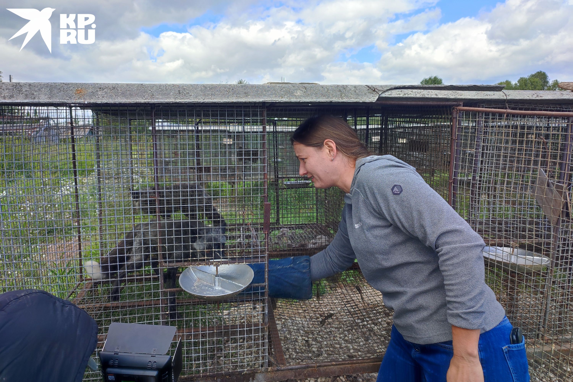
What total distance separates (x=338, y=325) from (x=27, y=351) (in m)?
2.97

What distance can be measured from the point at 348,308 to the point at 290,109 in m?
2.36

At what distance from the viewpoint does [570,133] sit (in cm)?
284

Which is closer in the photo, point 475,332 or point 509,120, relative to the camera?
point 475,332

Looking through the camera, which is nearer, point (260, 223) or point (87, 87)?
point (87, 87)

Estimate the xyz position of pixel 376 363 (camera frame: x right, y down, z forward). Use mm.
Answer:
(713, 1368, 2750)

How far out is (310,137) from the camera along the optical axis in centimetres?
191

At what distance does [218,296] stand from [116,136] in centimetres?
139

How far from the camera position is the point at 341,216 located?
236 cm

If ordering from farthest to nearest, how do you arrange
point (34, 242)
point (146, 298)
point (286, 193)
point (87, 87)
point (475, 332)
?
point (286, 193) → point (146, 298) → point (34, 242) → point (87, 87) → point (475, 332)

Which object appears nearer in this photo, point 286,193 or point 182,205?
point 182,205

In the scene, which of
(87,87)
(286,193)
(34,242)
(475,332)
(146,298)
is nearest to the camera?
(475,332)

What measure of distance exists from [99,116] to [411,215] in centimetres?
241

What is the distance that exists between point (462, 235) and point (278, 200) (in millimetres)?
3518

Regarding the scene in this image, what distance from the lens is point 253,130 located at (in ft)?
9.80

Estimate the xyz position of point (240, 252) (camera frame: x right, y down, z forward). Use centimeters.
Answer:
(-46, 61, 343)

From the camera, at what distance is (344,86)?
2.51 meters

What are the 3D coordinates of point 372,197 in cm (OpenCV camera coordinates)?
(39, 3, 156)

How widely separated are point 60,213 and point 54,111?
2.50ft

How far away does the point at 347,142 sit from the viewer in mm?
1865

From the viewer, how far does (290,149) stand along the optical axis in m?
5.03

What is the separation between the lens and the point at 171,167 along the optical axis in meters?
2.49

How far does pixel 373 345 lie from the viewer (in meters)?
3.30
